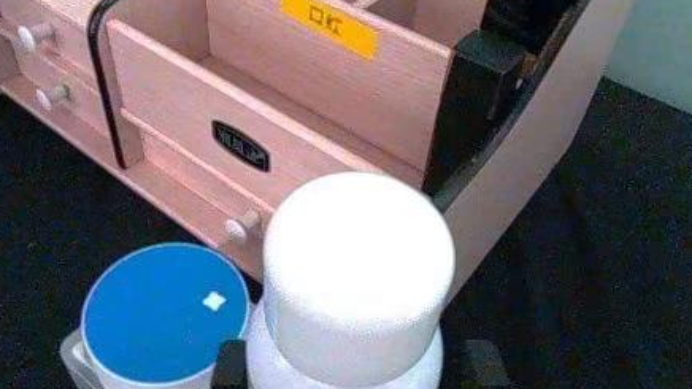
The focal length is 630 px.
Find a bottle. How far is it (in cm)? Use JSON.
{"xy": [343, 335], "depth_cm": 10.7}
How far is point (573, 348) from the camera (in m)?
0.263
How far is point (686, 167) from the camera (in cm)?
34.4
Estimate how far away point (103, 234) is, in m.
0.292
